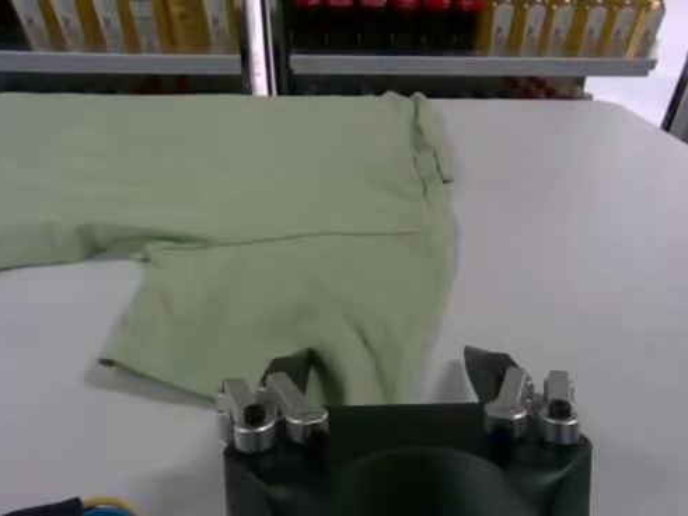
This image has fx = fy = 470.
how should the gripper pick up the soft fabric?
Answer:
pinch an edge and lift gently
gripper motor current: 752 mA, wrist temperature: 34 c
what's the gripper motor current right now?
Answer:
the gripper motor current is 752 mA.
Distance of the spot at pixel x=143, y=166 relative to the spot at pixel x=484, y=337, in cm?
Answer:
About 32 cm
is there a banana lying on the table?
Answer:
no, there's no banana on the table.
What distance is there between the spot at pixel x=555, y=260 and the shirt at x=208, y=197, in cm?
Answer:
About 26 cm
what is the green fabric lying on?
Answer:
a white table
